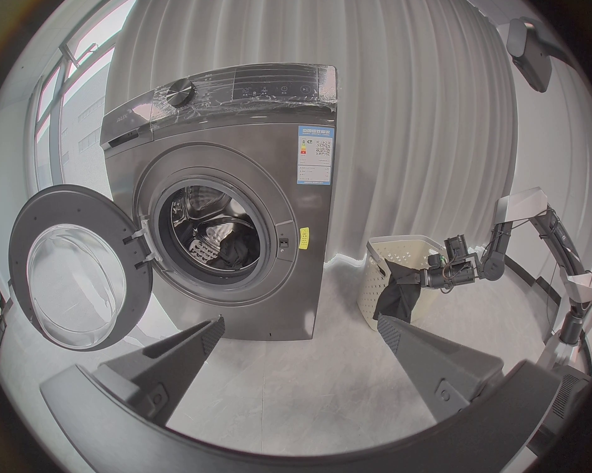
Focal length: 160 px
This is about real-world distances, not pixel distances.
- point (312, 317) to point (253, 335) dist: 25 centimeters
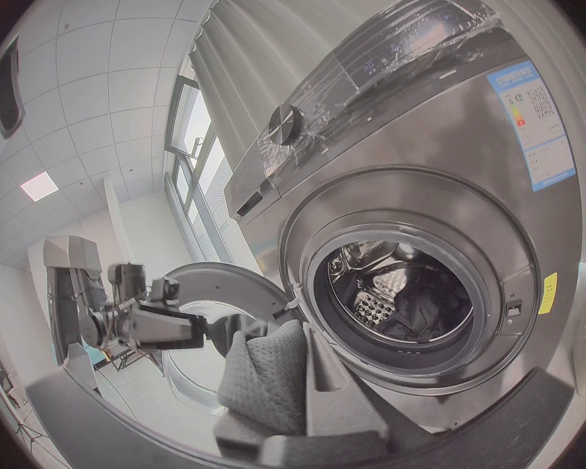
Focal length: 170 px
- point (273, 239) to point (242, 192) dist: 12 centimeters
